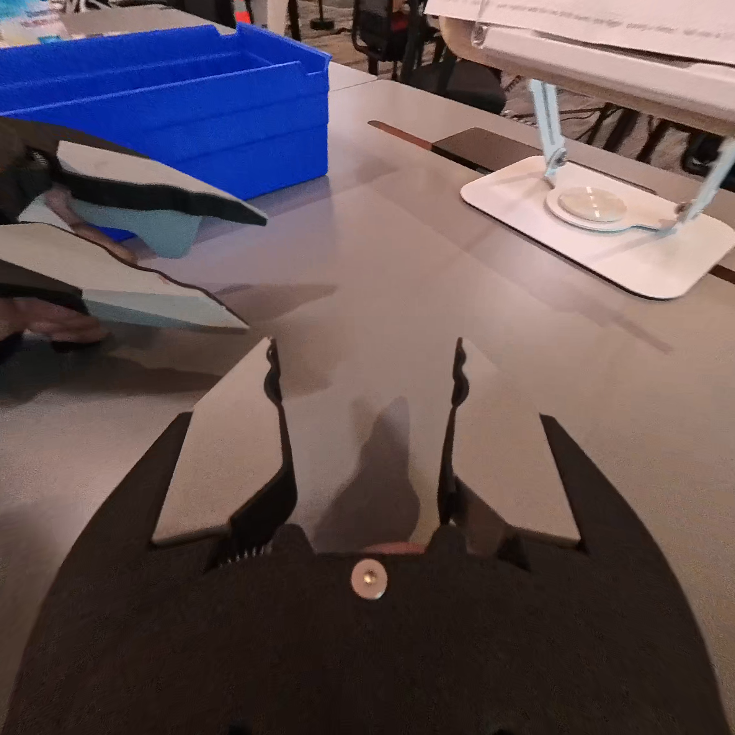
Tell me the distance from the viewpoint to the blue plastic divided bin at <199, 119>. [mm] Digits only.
258
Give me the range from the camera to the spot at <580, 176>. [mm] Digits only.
355
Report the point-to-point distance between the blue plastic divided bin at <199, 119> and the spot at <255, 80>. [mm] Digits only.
59
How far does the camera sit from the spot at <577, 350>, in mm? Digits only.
218
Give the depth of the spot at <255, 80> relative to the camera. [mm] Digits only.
261
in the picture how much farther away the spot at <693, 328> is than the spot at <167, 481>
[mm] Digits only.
161
